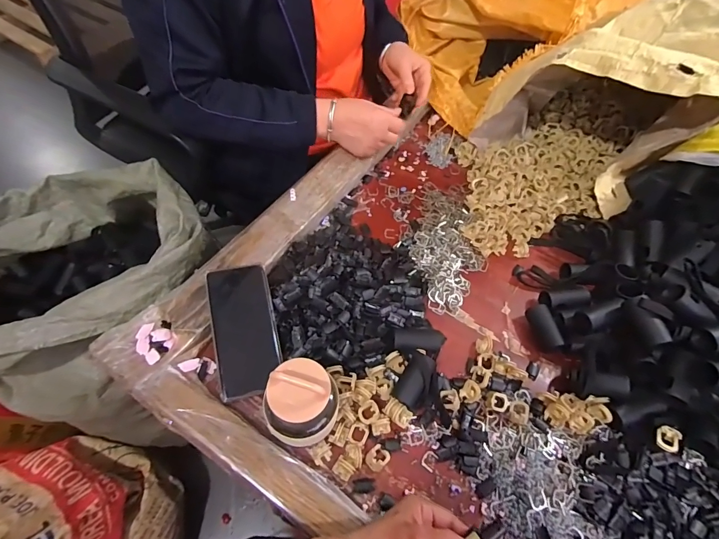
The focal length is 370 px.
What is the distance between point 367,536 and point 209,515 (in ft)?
2.77

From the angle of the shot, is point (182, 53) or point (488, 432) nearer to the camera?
point (488, 432)

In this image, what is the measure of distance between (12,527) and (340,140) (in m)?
0.80

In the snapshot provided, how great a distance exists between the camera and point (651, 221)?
53.4cm

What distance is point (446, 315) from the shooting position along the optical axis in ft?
1.75

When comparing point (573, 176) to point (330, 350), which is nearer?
point (330, 350)

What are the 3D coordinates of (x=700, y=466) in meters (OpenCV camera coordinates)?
(0.392, 0.227, 0.430)

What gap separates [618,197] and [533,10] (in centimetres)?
39.2

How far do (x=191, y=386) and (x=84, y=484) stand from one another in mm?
453

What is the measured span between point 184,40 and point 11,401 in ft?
1.94

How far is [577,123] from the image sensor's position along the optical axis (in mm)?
657

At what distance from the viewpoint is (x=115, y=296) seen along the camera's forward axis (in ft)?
1.65

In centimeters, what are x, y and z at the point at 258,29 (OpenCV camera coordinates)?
(-14.1, -33.6, 52.3)

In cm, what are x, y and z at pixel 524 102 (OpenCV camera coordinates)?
(30.0, -30.4, 68.0)

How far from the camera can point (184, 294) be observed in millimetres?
492

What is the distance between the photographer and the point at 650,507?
0.40 meters

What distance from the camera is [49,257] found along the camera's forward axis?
70.2cm

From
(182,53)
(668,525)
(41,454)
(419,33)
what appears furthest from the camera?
(419,33)

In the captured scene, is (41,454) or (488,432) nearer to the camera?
(488,432)

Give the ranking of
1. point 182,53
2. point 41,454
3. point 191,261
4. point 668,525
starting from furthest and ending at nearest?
point 41,454
point 191,261
point 182,53
point 668,525

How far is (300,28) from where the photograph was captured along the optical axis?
1.758 ft

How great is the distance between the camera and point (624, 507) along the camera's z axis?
1.327 feet

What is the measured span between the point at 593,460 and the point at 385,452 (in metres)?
0.24
